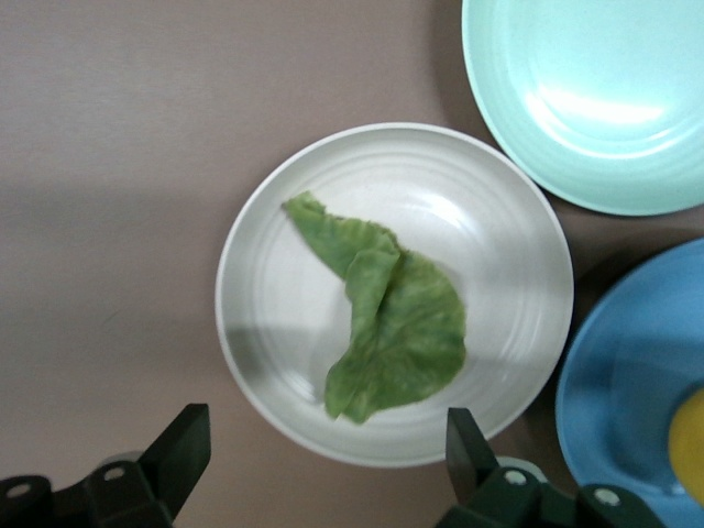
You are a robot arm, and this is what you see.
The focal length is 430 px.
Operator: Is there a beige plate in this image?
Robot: Yes
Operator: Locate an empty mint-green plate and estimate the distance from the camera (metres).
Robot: (593,98), 0.231m
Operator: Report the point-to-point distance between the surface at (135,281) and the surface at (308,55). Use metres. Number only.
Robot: 0.168
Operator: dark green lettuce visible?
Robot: Yes
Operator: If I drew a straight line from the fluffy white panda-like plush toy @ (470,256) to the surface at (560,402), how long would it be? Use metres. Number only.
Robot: No fluffy white panda-like plush toy visible
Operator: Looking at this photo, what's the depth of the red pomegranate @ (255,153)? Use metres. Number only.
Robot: No red pomegranate in this image
